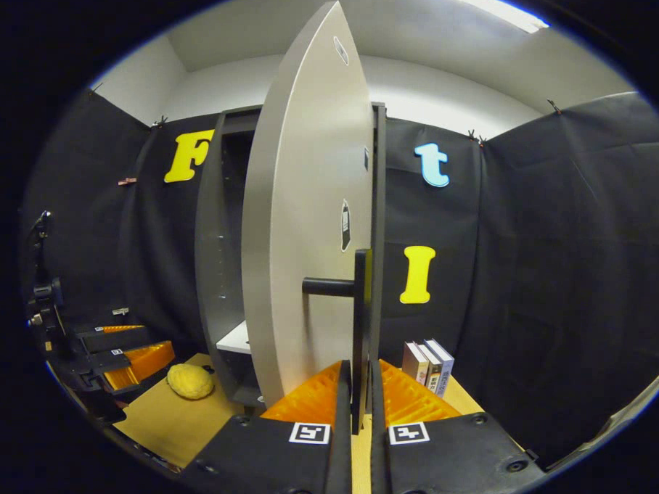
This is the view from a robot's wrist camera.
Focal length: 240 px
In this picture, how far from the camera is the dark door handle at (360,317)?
approx. 11.1 centimetres
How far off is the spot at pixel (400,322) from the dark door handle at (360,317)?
approx. 103.7 centimetres
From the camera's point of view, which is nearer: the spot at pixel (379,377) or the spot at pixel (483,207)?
the spot at pixel (379,377)
